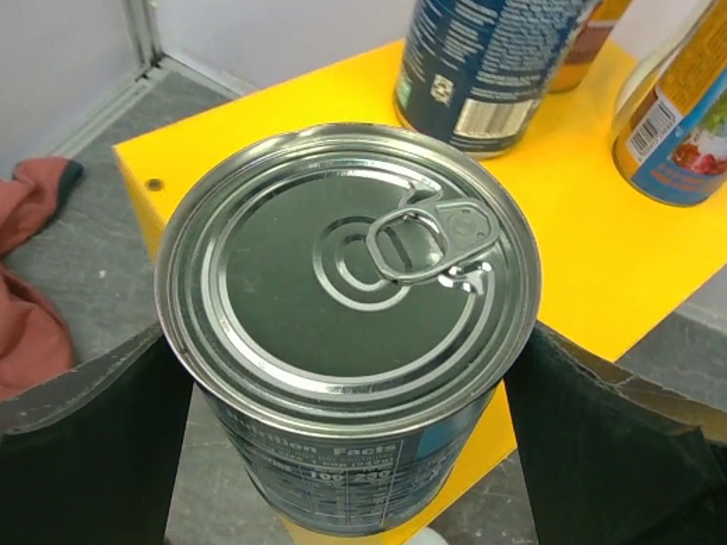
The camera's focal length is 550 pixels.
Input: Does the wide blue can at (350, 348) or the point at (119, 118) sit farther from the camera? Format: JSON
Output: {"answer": "point at (119, 118)"}
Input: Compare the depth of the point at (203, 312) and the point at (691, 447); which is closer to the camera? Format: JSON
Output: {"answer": "point at (691, 447)"}
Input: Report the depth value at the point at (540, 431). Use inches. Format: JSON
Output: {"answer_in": 4.7}
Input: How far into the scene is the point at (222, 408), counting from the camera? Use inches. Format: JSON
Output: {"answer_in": 4.3}
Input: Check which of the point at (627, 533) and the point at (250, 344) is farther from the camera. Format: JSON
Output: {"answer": "point at (250, 344)"}
